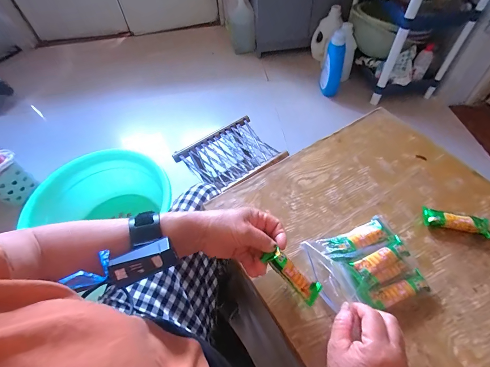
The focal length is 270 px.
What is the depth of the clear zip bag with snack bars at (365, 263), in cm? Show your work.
Endpoints: (320, 296), (414, 261)
Real size ≈ 13.9 cm
Apparent size = √((414 − 320)² + (296 − 261)²) = 100 px
Distance = focal length × real size ÷ apparent size = 270 × 13.9 ÷ 100 = 37.5 cm
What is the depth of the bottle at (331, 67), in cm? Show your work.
Endpoints: (340, 28), (326, 97)
Real size ≈ 33.3 cm
Apparent size = √((340 − 326)² + (97 − 28)²) = 70 px
Distance = focal length × real size ÷ apparent size = 270 × 33.3 ÷ 70 = 128.4 cm
